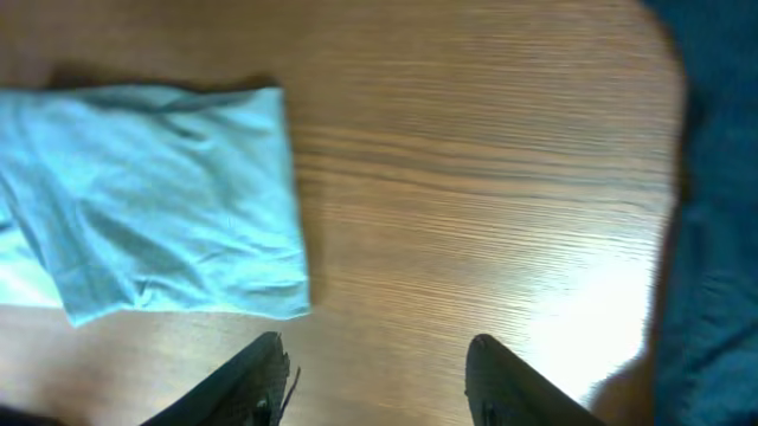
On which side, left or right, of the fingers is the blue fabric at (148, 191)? Left
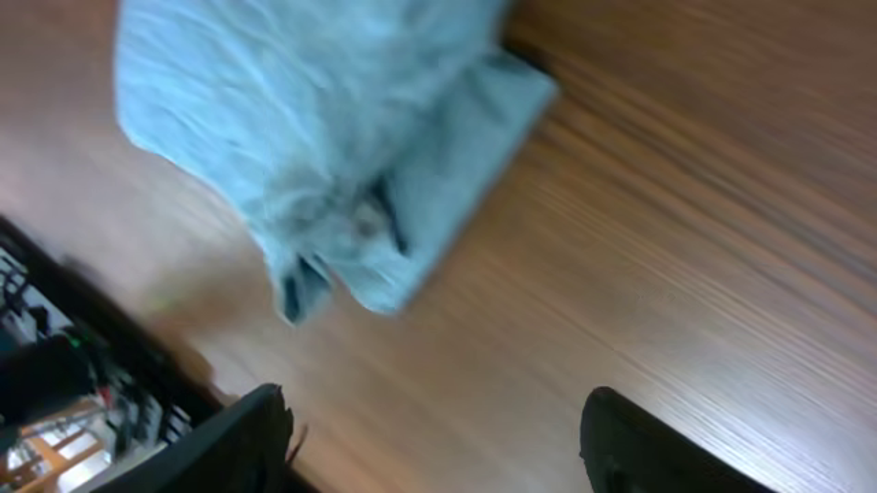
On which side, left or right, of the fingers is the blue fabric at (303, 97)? Left
